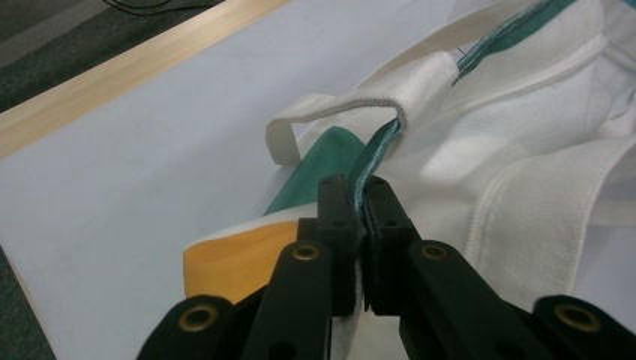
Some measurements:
Input: For this image, determine the depth of the surface at (146, 66). (Unit: centimetres)
Output: 37.8 cm.
Input: What's the camera depth reading for the surface at (93, 212)? (Unit: centimetres)
Output: 29.1 cm.
Input: Which is nearest the camera out of the surface at (161, 81) and the surface at (323, 243)?
Output: The surface at (323, 243).
Input: distance the surface at (161, 81) and the surface at (146, 66)
(Unit: centimetres)
Output: 5.3 cm.
Input: Give me the depth of the surface at (210, 125). (Unit: centimetres)
Output: 33.0 cm.
Input: What distance is the surface at (594, 255) from the camera at? (Unit: centimetres)
Output: 29.8 cm.
